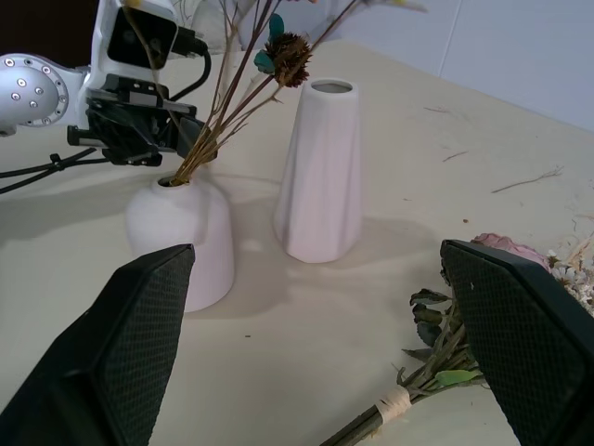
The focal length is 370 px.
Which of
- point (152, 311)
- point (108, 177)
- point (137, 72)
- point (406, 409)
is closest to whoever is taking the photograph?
point (152, 311)

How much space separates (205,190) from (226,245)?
4.4 cm

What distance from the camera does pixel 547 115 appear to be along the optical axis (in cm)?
62.8

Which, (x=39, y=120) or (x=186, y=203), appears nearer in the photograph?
(x=186, y=203)

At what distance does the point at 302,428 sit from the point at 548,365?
0.19m

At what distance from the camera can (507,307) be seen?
7.3 cm

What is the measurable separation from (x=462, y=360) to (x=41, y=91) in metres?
0.37

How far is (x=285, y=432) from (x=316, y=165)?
0.18 meters

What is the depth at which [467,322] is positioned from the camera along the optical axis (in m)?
0.09

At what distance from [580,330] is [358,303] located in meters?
0.24

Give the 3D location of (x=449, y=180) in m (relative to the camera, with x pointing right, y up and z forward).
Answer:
(0.193, 0.051, 0.448)

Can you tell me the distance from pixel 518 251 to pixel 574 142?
0.46 metres

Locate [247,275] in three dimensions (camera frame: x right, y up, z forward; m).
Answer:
(-0.038, -0.045, 0.313)

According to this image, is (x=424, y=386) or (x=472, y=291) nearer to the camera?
(x=472, y=291)

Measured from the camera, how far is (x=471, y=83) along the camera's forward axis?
71.7cm

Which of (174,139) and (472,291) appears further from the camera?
(174,139)

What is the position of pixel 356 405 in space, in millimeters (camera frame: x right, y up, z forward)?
(41, -116, 231)

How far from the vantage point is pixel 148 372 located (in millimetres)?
71

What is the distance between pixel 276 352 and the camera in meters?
0.26

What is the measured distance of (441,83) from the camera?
2.403ft

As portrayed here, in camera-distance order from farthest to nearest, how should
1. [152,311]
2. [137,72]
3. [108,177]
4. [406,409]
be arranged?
[108,177]
[137,72]
[406,409]
[152,311]

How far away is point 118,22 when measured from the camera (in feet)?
0.81

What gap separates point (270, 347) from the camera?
0.26 meters
